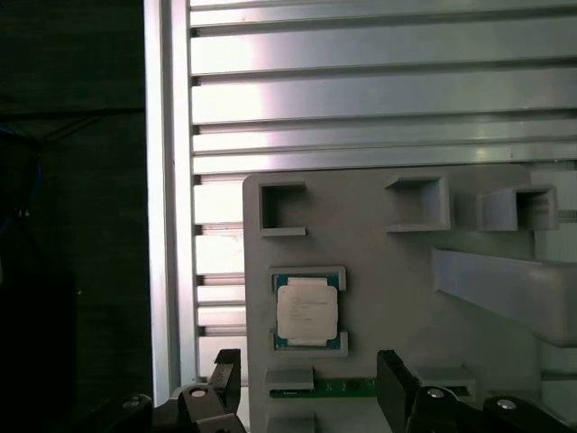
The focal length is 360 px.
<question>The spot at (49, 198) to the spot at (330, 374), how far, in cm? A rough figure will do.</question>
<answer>They're about 122 cm apart.</answer>
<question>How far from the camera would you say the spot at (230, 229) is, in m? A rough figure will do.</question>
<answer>Somewhere near 0.28 m.</answer>
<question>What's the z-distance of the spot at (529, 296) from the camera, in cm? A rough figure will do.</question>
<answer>Depth: 14 cm.</answer>
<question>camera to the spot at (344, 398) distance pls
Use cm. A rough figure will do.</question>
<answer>Depth: 24 cm.</answer>
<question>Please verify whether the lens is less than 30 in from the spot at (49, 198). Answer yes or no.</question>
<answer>no</answer>
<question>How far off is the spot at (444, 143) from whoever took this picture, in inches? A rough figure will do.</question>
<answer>The depth is 11 in.</answer>
